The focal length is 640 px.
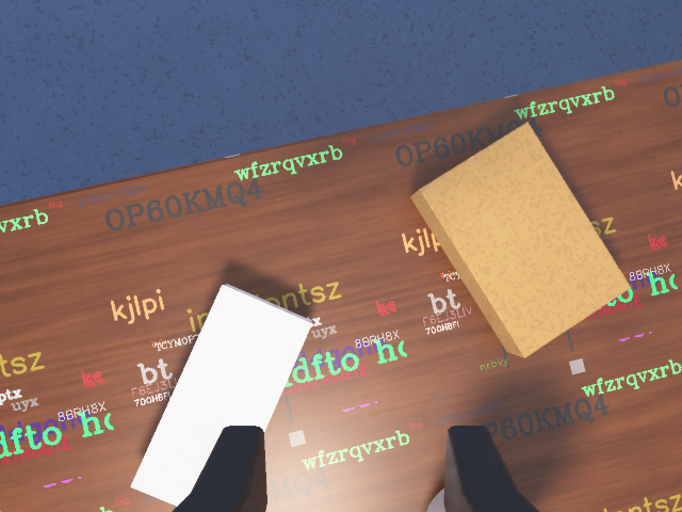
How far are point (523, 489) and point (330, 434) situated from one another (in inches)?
4.33

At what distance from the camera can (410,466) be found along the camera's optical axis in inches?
13.52

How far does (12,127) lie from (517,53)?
36.83 inches

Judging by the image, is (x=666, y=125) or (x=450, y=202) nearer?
(x=450, y=202)

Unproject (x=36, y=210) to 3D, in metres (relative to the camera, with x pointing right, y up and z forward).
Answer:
(-0.159, 0.024, 0.340)

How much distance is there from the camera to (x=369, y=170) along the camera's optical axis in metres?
0.349

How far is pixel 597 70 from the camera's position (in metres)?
1.213

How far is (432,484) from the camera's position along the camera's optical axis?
34.3 centimetres

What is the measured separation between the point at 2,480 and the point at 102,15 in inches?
40.77

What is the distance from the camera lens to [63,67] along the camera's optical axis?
1164mm

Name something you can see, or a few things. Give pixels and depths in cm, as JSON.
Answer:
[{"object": "block", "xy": [222, 388], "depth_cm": 31.4}, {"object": "box", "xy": [520, 241], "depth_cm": 32.0}]

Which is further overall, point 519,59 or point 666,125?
point 519,59

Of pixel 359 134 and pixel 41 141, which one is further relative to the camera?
pixel 41 141

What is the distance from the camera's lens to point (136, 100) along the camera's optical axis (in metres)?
1.168

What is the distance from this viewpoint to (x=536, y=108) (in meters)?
0.355

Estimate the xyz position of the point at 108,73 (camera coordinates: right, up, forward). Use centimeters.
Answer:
(-42.0, 33.0, 116.7)

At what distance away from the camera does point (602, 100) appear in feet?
1.173

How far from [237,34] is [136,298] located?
948mm
